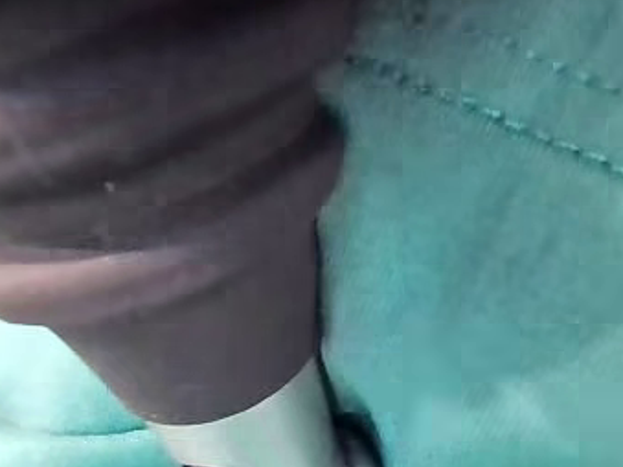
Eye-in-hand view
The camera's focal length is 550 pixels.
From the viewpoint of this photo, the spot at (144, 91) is 0.068 m away.
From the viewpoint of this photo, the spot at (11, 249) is 0.079 m away.
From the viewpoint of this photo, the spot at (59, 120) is 0.067 m away.
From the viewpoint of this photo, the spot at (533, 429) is 0.072 m away.
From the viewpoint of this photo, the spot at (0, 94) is 0.065 m away.
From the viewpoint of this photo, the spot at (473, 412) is 0.069 m away.
